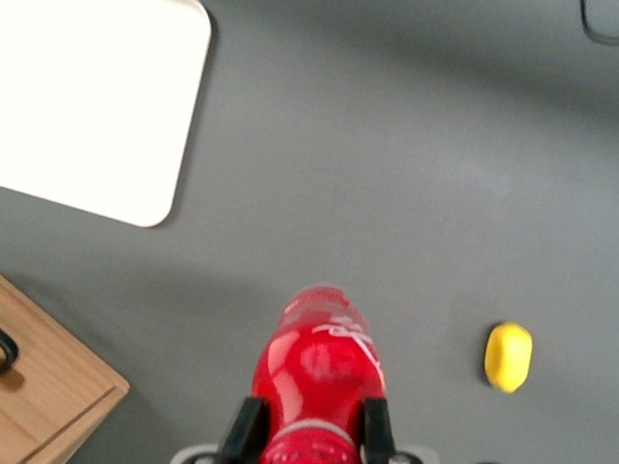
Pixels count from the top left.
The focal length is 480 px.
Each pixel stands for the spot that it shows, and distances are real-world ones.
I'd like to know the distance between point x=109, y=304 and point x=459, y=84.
502 mm
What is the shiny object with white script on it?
It is a red bottle.
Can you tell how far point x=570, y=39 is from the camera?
552 mm
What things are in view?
A red bottle held in a gripper, a small yellow object, a white flat panel with rounded corners, a wooden object with a black handle, and part of a dark cord-like thing on a grey surface.
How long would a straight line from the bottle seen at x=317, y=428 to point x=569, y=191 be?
553 mm
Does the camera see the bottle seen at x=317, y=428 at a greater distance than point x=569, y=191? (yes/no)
No
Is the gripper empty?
No, it is holding something.
